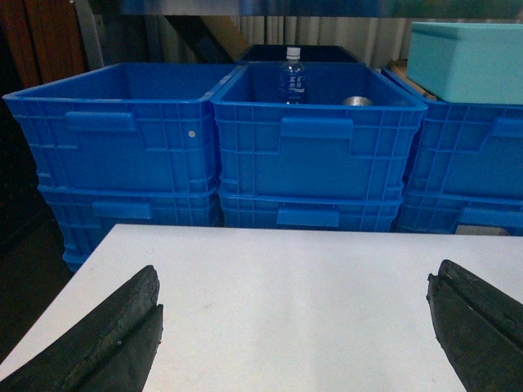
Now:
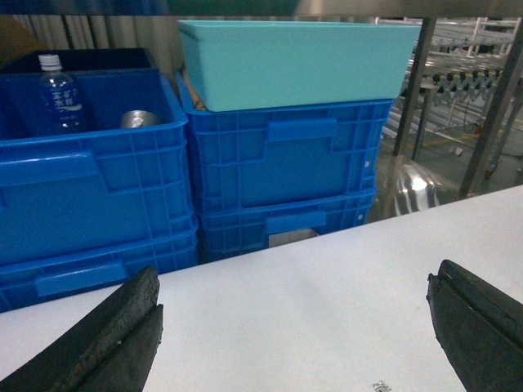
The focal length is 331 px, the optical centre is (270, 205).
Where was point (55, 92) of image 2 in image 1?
[291, 76]
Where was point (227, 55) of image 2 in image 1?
[480, 52]
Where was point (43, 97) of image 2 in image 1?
[282, 79]
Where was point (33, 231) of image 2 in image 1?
[288, 174]
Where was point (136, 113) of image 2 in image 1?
[357, 99]
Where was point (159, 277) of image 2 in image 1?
[363, 233]
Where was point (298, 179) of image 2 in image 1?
[506, 176]
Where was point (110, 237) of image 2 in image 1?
[336, 191]
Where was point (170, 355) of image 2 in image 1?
[381, 290]
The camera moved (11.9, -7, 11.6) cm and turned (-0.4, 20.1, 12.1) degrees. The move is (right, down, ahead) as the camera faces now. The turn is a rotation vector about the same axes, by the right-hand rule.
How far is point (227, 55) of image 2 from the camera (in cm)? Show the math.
Same point in image 1: (480, 52)
Lens distortion: small
With the camera's turn undone = (480, 52) rotated by (0.4, -20.1, -12.1) degrees = (313, 44)
Parallax in x = 313 - 227 = 86 px
Pixels from centre = 313 - 270 = 43 px
Depth = (focal length * move right - pixels from centre * move ahead) / parallax = (331 * 11.9 - 43 * 11.6) / 86 = (3938.9 - 498.8) / 86 = 3440.1 / 86 = 40.0 cm
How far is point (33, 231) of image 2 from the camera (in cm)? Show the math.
Same point in image 1: (288, 174)
Lens distortion: small
With the camera's turn undone = (288, 174) rotated by (0.4, -20.1, -12.1) degrees = (162, 180)
Parallax in x = 162 - 33 = 129 px
Pixels from centre = 162 - 270 = -108 px
Depth = (focal length * move right - pixels from centre * move ahead) / parallax = (331 * 11.9 - (-108) * 11.6) / 129 = (3938.9 - (-1252.8)) / 129 = 5191.7 / 129 = 40.2 cm
